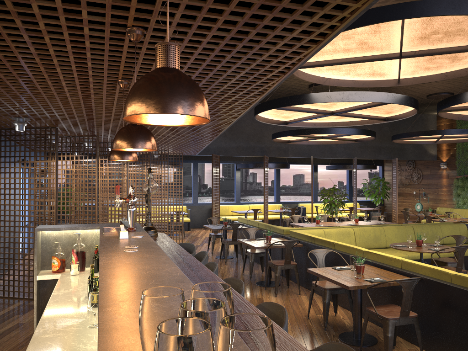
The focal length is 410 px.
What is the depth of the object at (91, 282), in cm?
307.2
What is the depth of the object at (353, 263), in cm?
497.0
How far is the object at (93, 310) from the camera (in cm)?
255.7
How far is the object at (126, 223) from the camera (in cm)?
404.7
